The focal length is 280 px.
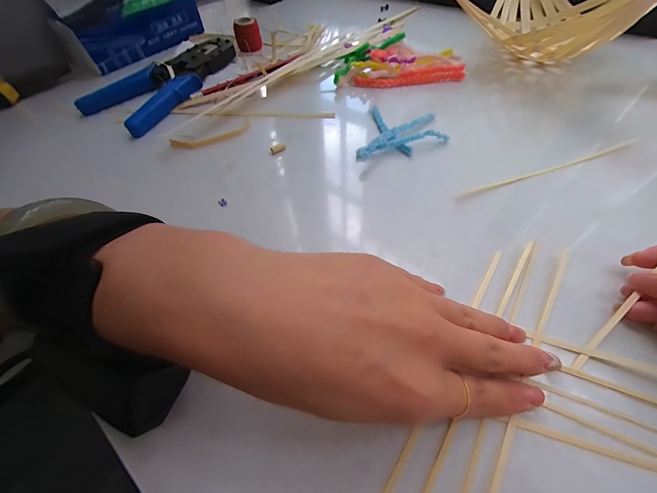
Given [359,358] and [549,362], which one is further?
[549,362]

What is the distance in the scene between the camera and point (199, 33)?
44.3cm

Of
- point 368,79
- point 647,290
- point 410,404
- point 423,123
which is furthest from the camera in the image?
point 368,79

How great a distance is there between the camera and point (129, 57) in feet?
1.30

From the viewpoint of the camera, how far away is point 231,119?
1.018 feet

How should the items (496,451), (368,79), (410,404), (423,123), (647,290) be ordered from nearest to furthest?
(410,404)
(496,451)
(647,290)
(423,123)
(368,79)

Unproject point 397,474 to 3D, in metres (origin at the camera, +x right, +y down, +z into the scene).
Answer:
(0.031, 0.102, 0.124)

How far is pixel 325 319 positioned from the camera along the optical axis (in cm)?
9.7

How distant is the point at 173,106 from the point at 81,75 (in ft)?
0.65

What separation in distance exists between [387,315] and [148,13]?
53.4 centimetres

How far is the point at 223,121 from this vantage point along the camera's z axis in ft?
1.00

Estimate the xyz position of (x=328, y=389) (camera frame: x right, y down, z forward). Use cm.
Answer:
(0.0, 4.9, 9.5)

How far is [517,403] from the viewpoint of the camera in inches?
5.11

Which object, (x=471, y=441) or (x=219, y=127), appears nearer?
(x=471, y=441)

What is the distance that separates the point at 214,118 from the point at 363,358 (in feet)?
0.97

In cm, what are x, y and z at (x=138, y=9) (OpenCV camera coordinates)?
(-26.3, -32.7, 38.3)

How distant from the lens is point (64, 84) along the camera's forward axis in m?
0.38

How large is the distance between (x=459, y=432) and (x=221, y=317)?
0.403 ft

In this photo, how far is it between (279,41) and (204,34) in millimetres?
144

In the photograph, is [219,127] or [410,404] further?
[219,127]

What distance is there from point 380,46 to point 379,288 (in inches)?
13.04

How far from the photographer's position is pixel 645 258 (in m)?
0.16

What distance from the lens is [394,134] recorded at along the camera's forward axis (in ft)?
0.83
